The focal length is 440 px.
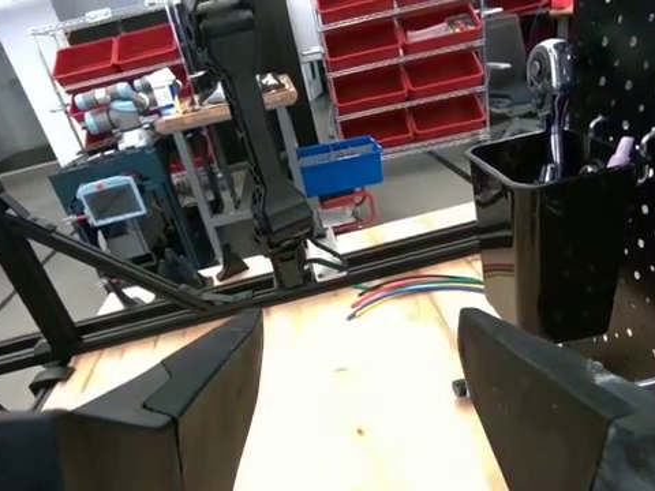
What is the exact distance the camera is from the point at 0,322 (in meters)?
2.78

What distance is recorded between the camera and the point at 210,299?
664 mm

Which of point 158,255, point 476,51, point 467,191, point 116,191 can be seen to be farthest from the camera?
point 476,51

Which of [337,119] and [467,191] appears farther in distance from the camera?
[337,119]

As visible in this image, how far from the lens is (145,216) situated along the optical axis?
2470mm

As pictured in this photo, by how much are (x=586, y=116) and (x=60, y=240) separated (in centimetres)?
61.8

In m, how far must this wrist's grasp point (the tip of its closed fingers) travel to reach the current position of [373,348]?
0.45

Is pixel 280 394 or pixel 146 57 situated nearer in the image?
pixel 280 394

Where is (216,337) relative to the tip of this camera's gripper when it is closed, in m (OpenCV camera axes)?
(-0.030, -0.002, -0.026)

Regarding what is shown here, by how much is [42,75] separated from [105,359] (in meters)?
4.74

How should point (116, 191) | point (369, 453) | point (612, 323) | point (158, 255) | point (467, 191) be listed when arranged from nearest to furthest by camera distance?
point (612, 323), point (369, 453), point (116, 191), point (158, 255), point (467, 191)

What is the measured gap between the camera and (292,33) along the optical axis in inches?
131.67

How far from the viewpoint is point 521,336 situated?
8.7cm

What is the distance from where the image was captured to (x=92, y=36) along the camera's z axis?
3.83 m

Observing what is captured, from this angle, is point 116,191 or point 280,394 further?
point 116,191

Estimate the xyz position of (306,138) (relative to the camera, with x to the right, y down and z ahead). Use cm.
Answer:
(-17.5, -87.4, 360.2)

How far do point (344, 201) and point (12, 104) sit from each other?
3.97 m

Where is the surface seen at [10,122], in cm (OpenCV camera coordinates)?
(-336.7, -131.0, 456.9)

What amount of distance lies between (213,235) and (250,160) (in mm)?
2112

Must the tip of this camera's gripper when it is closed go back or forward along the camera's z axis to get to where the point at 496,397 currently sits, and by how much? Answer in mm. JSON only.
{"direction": "back", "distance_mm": 23}

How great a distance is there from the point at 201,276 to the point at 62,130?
15.020 ft

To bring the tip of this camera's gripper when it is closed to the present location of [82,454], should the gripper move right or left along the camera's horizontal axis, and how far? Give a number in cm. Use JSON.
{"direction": "left", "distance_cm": 3.0}

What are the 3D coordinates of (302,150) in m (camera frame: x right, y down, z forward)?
(-0.164, -0.609, 2.835)

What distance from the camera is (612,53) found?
284 mm

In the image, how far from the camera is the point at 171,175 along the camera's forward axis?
2.57 meters

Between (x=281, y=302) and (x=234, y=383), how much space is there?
602mm

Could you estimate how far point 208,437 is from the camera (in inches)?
2.64
